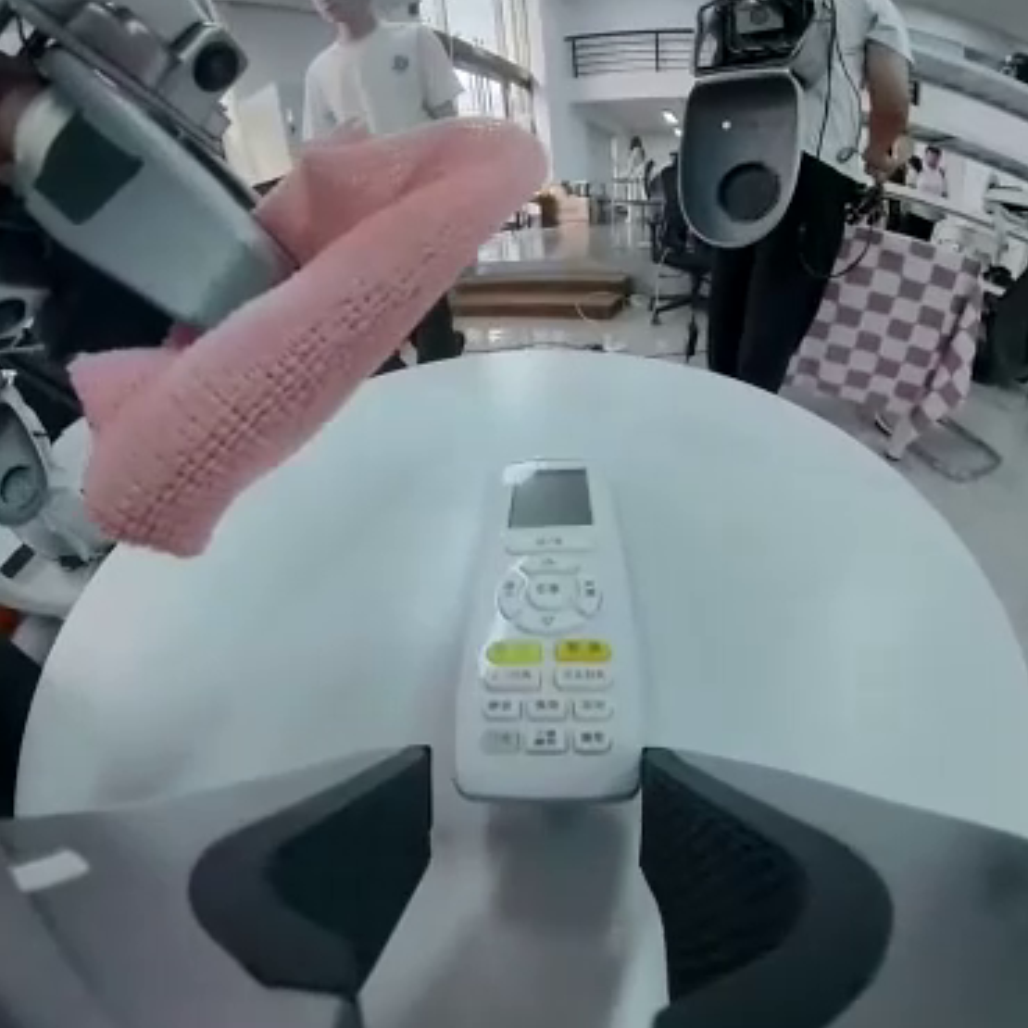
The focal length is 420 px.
Input: What's the z-distance of the remote control from the camera? Tell me briefly.
Output: Estimated at 12.9 cm.
Input: Before the grasp: does the remote control fit within a 3 cm grip aperture? (yes/no)
Output: no
